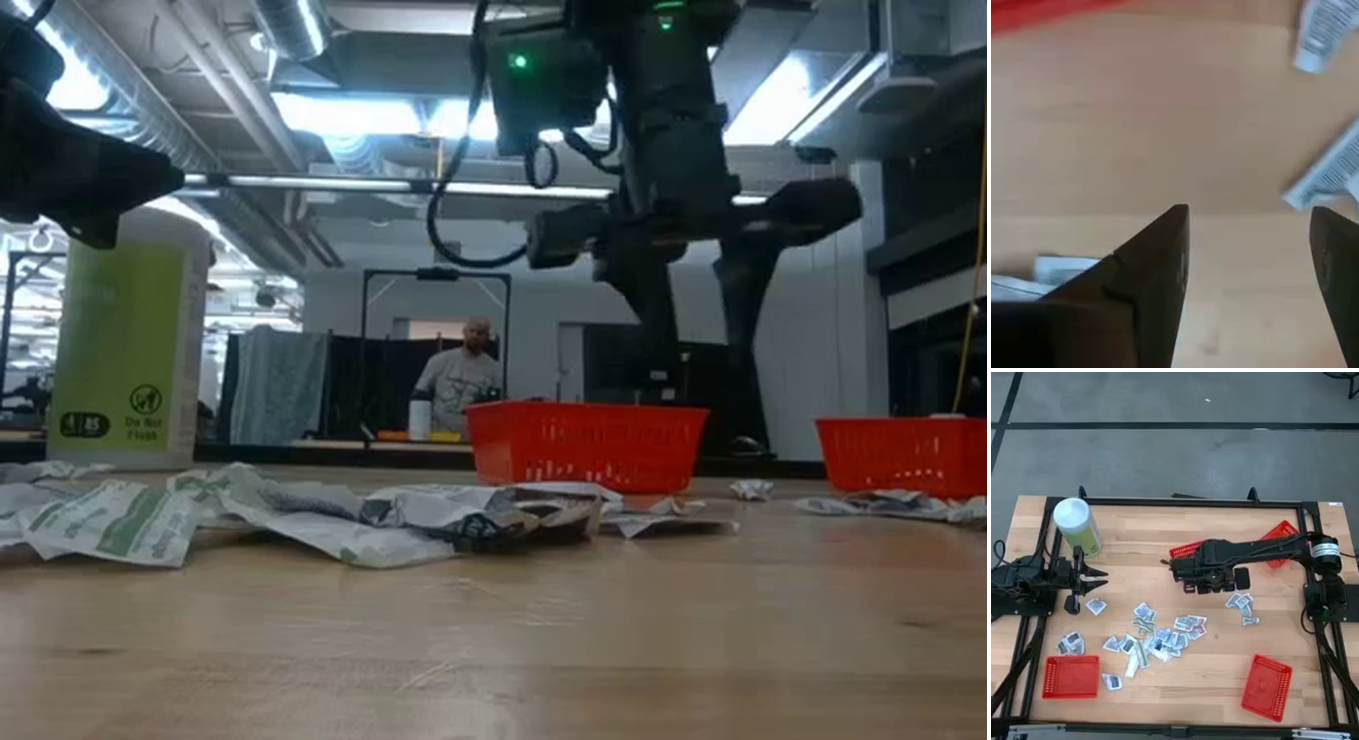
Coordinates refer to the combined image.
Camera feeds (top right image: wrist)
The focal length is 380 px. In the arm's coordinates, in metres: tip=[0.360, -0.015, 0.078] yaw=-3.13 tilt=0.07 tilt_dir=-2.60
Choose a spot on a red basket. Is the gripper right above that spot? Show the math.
Red basket: pixel (1027, 6)
Spot straight below the gripper: (1234, 150)
Gap right in the picture ≈ -0.087 m
Gap up in the picture ≈ 0.065 m
Picture right, in the arm's axes = (cos(yaw), sin(yaw)) = (cos(-3.13), sin(-3.13)) = (-1.000, -0.012)
Picture up, in the arm's axes = (-sin(yaw), cos(yaw)) = (0.012, -1.000)
Move = gap right · picture right + gap up · picture up = -0.087 · (-1.000, -0.012) + 0.065 · (0.012, -1.000) = (0.088, -0.064) m
Goal = tip + move = (0.360, -0.015) + (0.088, -0.064) = (0.448, -0.079) m
Distance to move = √(0.088² + (-0.064)²) = 0.109 m
Lined up (within 0.02 m)? 0.109 ≥ 0.02, so no
